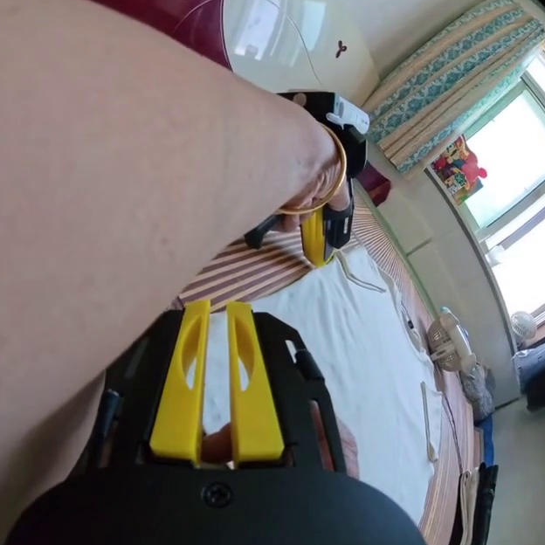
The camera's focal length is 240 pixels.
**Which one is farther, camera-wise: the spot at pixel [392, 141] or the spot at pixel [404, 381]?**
spot at pixel [392, 141]

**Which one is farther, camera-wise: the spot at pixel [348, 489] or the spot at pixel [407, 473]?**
spot at pixel [407, 473]

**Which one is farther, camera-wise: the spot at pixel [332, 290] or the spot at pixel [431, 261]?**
spot at pixel [431, 261]

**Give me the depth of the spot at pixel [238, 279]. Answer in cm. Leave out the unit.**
38.6

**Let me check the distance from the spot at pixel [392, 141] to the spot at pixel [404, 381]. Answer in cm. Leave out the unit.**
225.9

